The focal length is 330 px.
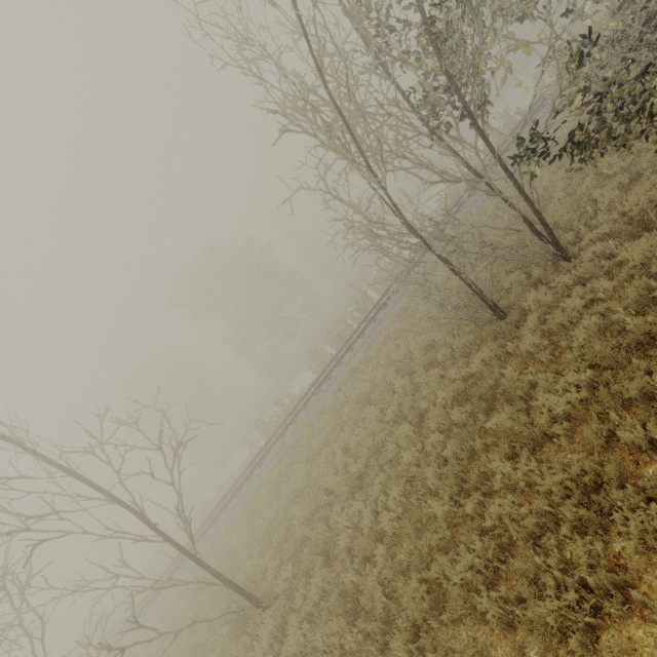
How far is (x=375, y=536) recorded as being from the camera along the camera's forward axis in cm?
715

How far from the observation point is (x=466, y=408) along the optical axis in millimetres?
7809

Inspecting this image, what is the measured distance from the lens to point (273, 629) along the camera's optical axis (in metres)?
7.59

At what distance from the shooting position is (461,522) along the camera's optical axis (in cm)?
572

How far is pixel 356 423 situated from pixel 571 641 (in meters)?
8.57

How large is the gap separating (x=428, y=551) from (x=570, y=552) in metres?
2.36

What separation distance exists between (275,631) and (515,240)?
42.3 feet

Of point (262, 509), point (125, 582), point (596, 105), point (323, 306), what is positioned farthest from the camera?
point (323, 306)

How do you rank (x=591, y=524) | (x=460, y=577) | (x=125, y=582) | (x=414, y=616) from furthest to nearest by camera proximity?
(x=125, y=582)
(x=414, y=616)
(x=460, y=577)
(x=591, y=524)

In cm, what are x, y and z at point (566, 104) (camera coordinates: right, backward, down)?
(380, -525, -359)

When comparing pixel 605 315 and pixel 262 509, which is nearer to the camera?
pixel 605 315

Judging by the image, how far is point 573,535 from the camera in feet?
13.7

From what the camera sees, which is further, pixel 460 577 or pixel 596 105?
pixel 596 105

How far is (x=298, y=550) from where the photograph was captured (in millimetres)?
9273

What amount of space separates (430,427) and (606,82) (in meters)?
7.07

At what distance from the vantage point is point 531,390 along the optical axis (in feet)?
20.3

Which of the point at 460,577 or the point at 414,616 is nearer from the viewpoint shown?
the point at 460,577

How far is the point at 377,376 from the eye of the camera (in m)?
12.5

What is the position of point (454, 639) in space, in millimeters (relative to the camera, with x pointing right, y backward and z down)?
(1779, -4648, 4394)

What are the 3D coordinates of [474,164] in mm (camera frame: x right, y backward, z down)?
(9769, -21938, -10934)

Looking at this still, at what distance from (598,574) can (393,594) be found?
3.19 metres
